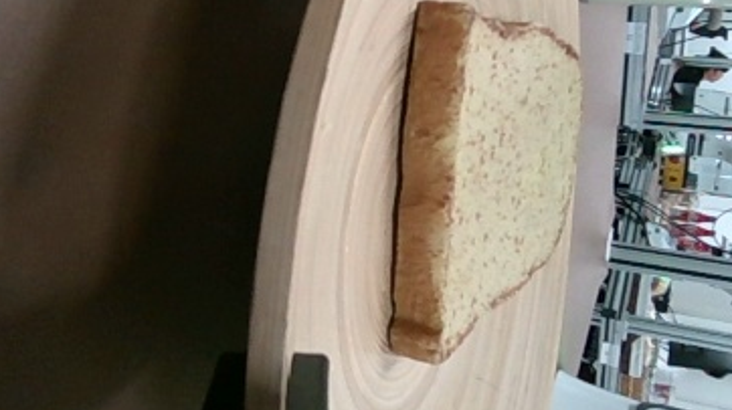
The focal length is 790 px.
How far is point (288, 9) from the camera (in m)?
0.232
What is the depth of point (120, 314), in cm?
17.5
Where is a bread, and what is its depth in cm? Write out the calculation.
Position in the image: (496, 85)
Edge pixels: (470, 329), (501, 22)
Size in pixels = sqrt((501 - 470)^2 + (329 - 22)^2) = 309 px
Physical size: about 10.5 cm
Distance from the camera = focal length * physical size / size in pixels = 790 * 10.5 / 309 = 26.8 cm
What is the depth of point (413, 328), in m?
0.245
